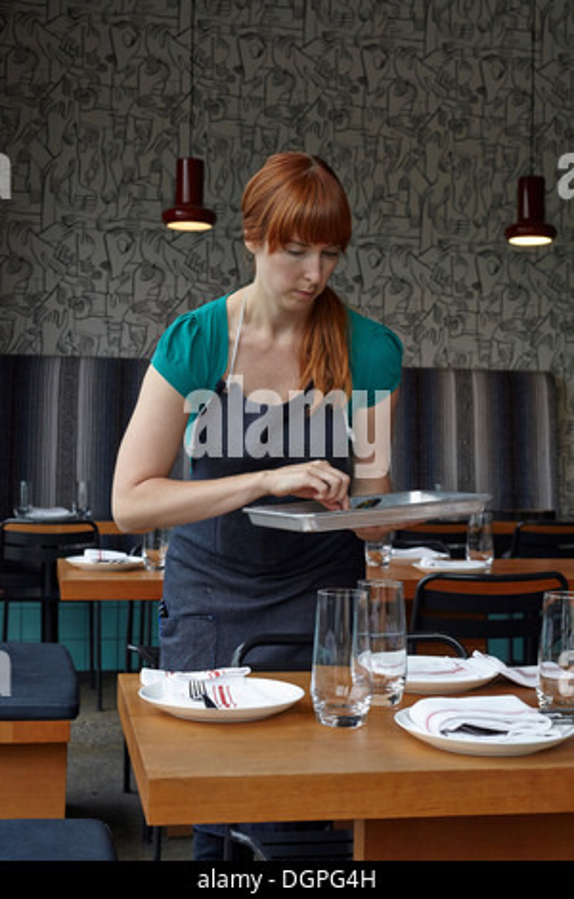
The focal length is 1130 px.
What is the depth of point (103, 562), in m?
3.45
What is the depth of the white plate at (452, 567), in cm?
347.0
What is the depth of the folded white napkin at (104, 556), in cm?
355.2
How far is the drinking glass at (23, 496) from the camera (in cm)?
564.1
